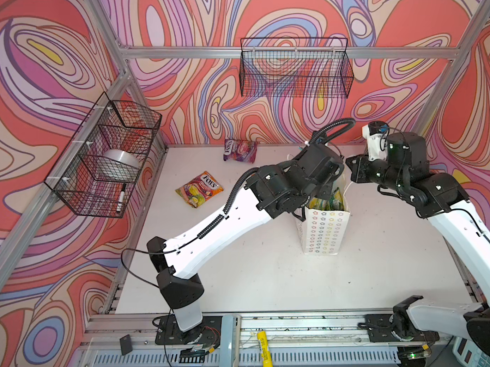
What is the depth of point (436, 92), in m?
1.04
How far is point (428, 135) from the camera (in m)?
1.15
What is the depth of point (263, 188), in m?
0.43
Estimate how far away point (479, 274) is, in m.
0.39
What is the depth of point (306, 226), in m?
0.76
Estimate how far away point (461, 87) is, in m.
0.96
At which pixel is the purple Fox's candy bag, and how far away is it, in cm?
(247, 152), 117.5 cm
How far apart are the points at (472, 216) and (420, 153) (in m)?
0.14
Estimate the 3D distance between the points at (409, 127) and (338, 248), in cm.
72.4
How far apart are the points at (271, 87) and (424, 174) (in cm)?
71.7
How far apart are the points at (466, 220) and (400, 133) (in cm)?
20.4
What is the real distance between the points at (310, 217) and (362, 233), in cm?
32.9
